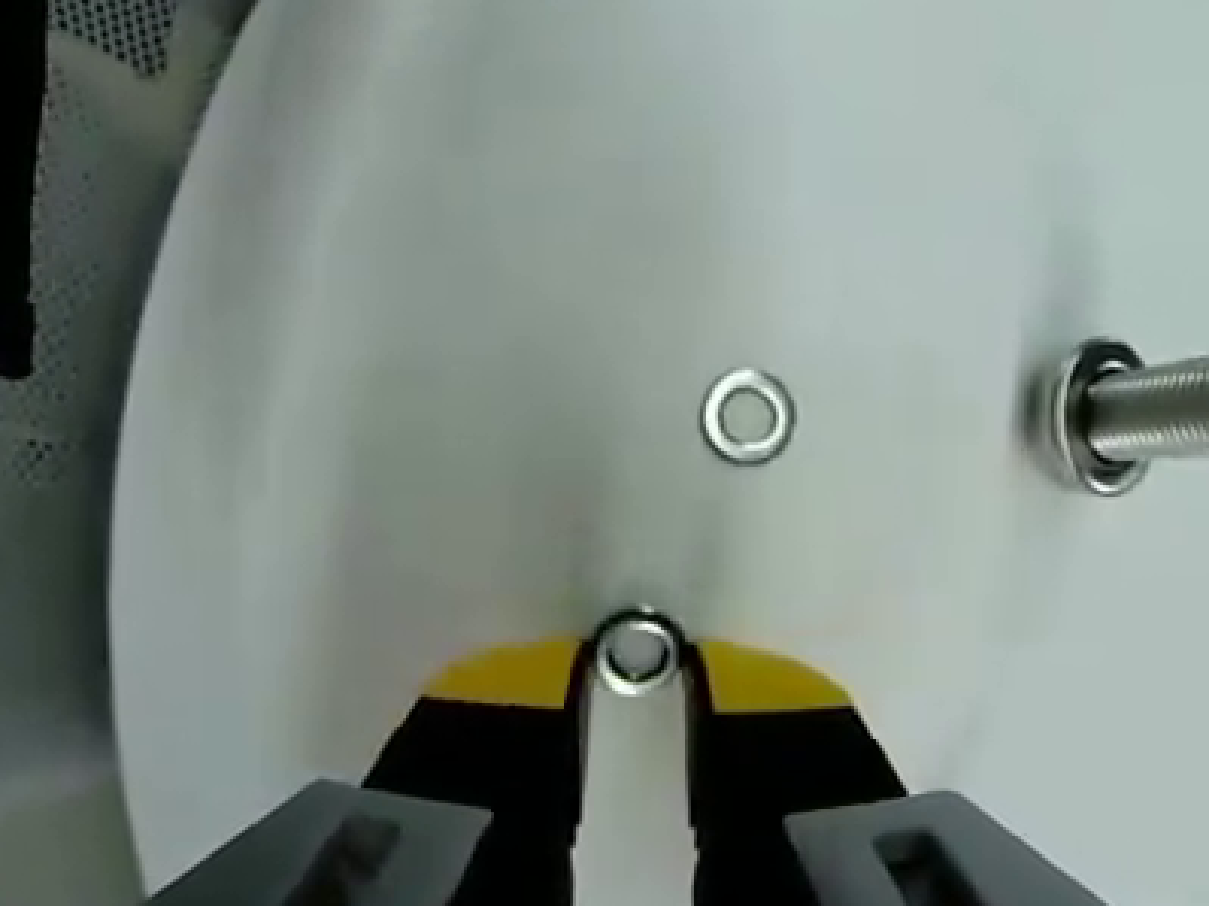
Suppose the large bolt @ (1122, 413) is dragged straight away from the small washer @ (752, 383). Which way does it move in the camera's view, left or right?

right

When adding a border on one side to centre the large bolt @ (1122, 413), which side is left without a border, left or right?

left

